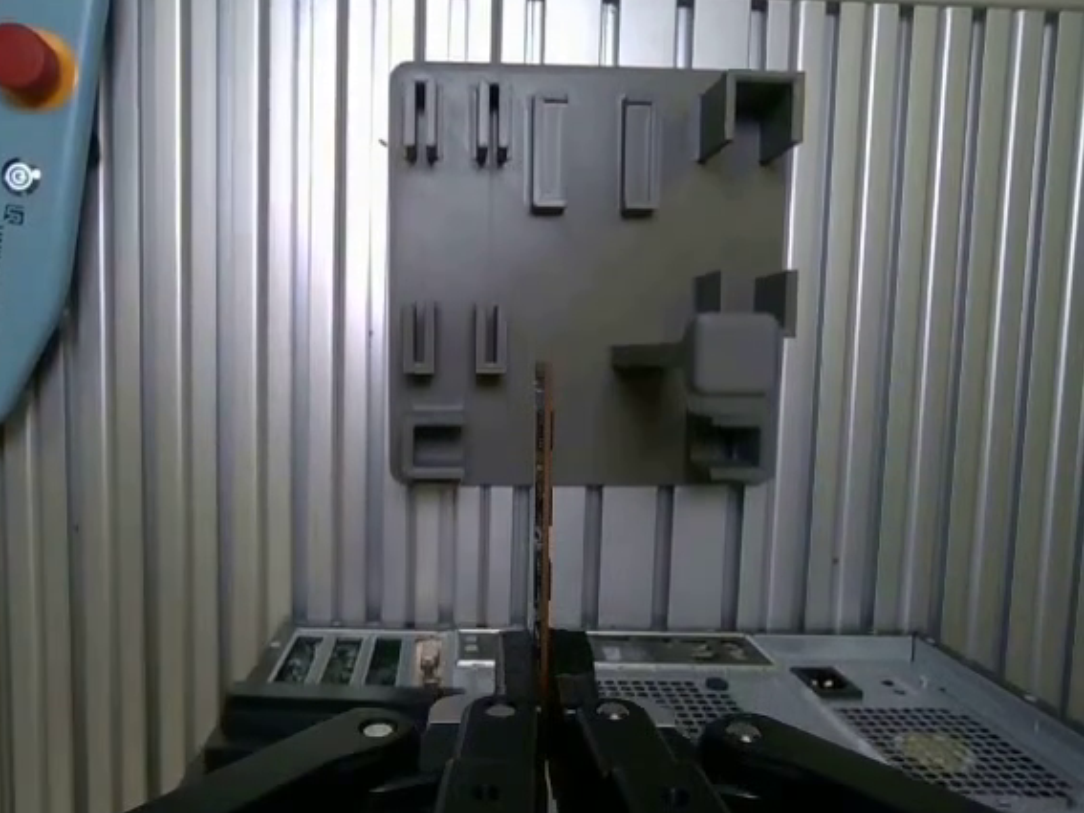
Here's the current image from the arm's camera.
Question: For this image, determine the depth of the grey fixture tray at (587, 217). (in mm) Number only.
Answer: 388

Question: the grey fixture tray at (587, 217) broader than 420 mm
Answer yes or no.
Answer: no

